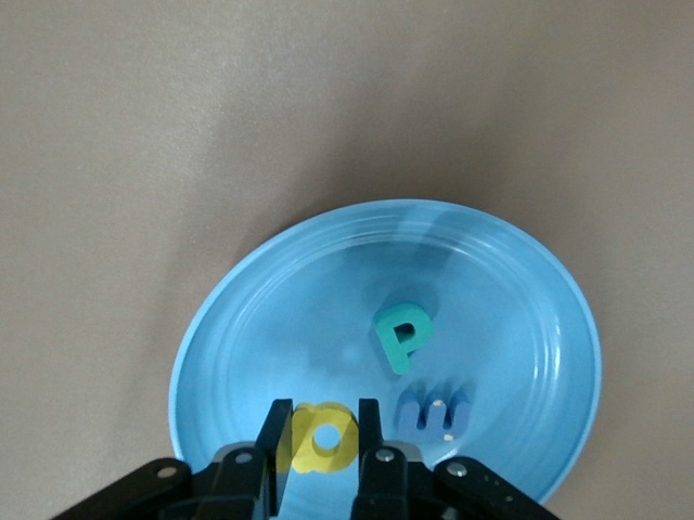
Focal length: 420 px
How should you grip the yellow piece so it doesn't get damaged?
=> Close your fingers gently on its sides, as it may be soft and could deform if squeezed hard.
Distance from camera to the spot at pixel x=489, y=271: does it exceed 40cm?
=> nope
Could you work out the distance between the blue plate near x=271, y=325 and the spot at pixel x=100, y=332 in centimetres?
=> approx. 7.7cm
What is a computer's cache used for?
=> It keeps frequently used data close at hand so it can be fetched more quickly.
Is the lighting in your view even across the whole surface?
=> No, a soft shadow darkens the surface behind the plate, while other areas are brighter.
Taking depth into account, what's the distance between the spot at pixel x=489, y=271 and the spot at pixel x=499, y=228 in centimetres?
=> approx. 2.7cm
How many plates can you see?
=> Just one.
